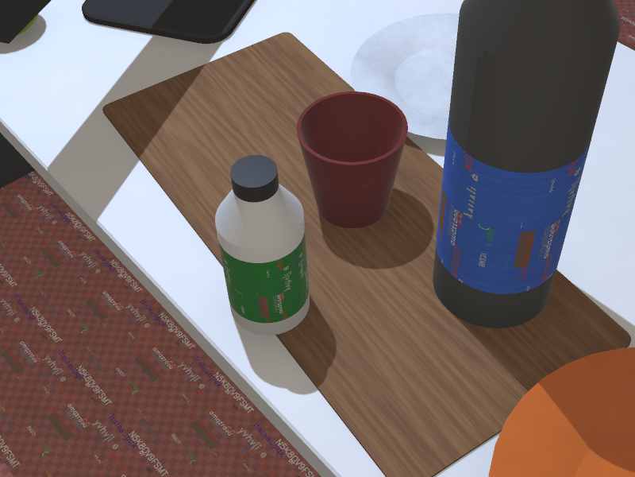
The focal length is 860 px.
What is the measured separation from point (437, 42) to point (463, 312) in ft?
1.090

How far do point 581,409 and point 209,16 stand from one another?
0.548 meters

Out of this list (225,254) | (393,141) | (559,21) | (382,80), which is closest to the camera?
(559,21)

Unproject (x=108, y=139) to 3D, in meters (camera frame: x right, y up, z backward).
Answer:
(-0.189, 0.089, -0.781)

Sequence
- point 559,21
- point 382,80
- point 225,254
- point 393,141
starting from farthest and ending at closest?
1. point 382,80
2. point 393,141
3. point 225,254
4. point 559,21

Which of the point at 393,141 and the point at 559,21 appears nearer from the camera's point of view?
the point at 559,21

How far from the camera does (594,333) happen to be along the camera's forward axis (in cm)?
61.9

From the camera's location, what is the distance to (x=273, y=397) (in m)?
0.595

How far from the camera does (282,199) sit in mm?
560

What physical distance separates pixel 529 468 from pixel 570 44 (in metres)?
0.259

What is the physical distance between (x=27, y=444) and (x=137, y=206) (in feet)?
3.241

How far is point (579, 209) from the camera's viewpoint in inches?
27.69

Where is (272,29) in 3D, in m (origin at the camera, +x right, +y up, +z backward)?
(-0.046, 0.215, -0.887)

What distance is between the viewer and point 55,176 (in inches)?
29.60

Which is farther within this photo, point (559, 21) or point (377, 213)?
point (377, 213)

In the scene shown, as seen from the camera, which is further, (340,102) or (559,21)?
(340,102)

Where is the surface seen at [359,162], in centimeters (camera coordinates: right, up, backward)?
(3.1, 5.5, -62.7)

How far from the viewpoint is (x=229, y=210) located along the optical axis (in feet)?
1.836

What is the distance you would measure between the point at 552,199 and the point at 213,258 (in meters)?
0.275

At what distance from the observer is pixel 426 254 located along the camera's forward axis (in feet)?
2.213

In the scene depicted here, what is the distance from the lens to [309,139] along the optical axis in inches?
26.79

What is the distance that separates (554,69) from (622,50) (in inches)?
17.16

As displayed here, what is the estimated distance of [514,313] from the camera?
2.013 feet
